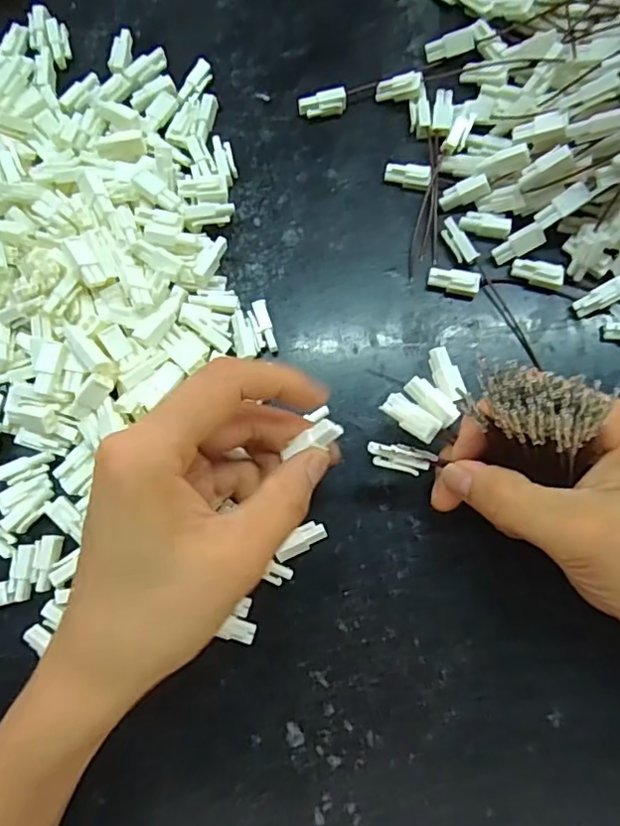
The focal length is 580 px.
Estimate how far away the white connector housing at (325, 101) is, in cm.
31.1
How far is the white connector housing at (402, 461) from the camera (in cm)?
23.4
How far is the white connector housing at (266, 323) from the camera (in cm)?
28.7
